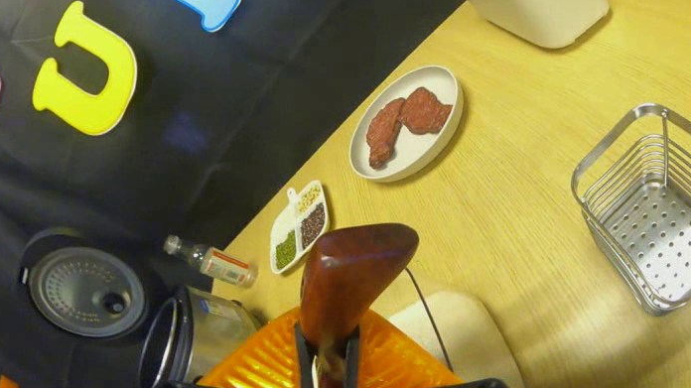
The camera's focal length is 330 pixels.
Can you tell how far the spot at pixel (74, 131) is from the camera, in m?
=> 0.609 meters.
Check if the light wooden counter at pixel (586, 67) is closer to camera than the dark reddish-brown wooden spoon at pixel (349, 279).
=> Nope.
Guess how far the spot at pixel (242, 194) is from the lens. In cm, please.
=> 82.8 centimeters.
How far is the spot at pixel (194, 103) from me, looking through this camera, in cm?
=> 66.3 centimeters.
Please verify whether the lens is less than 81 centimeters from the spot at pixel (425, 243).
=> Yep.
